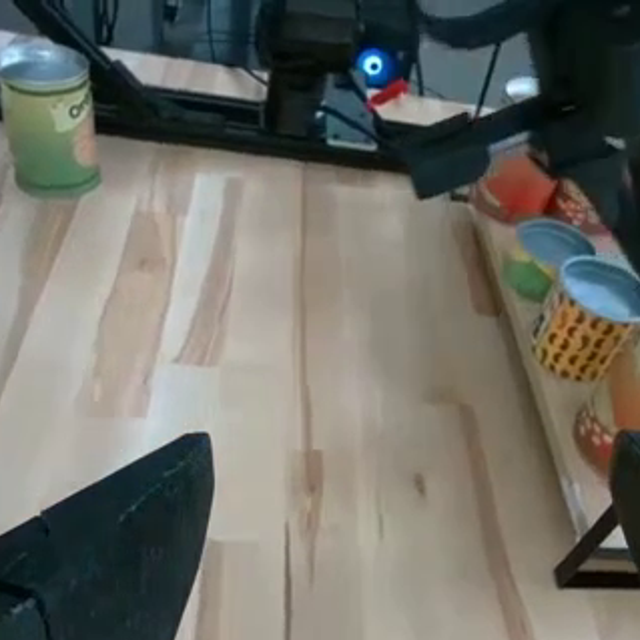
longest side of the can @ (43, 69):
5 in.
